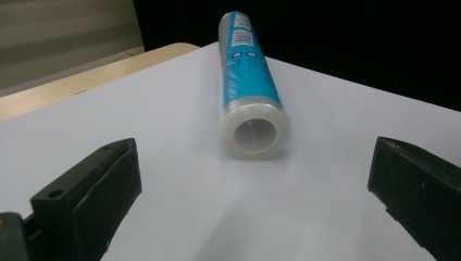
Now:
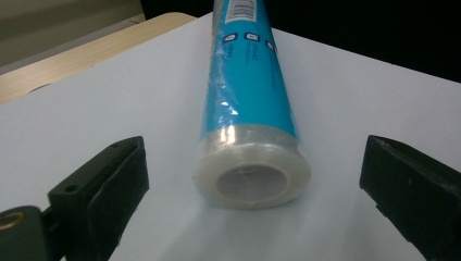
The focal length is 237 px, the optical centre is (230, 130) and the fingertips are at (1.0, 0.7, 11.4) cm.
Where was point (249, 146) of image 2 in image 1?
[254, 105]
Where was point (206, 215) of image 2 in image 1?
[224, 165]
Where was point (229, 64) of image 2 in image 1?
[238, 68]
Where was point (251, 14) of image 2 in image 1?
[249, 42]
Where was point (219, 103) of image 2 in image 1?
[233, 88]
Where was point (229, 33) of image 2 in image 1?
[236, 52]
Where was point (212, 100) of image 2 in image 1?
[227, 88]
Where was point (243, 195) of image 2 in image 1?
[249, 146]
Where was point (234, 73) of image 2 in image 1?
[242, 72]
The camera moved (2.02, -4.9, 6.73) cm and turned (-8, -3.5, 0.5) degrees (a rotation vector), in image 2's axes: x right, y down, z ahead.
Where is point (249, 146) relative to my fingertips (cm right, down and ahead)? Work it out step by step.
In image 1: (254, 105)
Lens distortion: small
Without the rotation = (254, 105) rotated by (8, 3.5, -0.5) degrees = (269, 70)
Disparity in y = 70 - 146 = -76 px
Pixels from centre = 70 - 130 = -60 px
Depth = (focal length * move down - pixels from centre * move ahead) / disparity = (237 * (-4.9) - (-60) * 6.73) / (-76) = (-1161.3 - (-403.8)) / (-76) = -757.5 / (-76) = 10.0 cm
Right of the camera = (x - centre x) * depth / focal length = (249 - 230) * 10.0 / 237 = 0.8 cm
Down from the camera = (y - centre y) * depth / focal length = (146 - 130) * 10.0 / 237 = 0.7 cm
Offset = (right, down, depth) - fingertips = (0.8, 0.7, 10.0) - (1.0, 0.7, 11.4) = (-0.2, 0.0, -1.4) cm
Would closing now pinch that exact spot? yes
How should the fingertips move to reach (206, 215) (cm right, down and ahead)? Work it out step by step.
In image 1: (224, 165)
Lens distortion: small
Without the rotation = (224, 165) rotated by (8, 3.5, -0.5) degrees = (239, 132)
Disparity in y = 132 - 215 = -83 px
Pixels from centre = 132 - 130 = 2 px
Depth = (focal length * move down - pixels from centre * move ahead) / disparity = (237 * (-4.9) - 2 * 6.73) / (-83) = (-1161.3 - 13.46) / (-83) = -1174.76 / (-83) = 14.2 cm
Right of the camera = (x - centre x) * depth / focal length = (206 - 230) * 14.2 / 237 = -1.4 cm
Down from the camera = (y - centre y) * depth / focal length = (215 - 130) * 14.2 / 237 = 5.1 cm
Offset = (right, down, depth) - fingertips = (-1.4, 5.1, 14.2) - (1.0, 0.7, 11.4) = (-2.4, 4.4, 2.8) cm
Would closing now pinch that exact spot? no
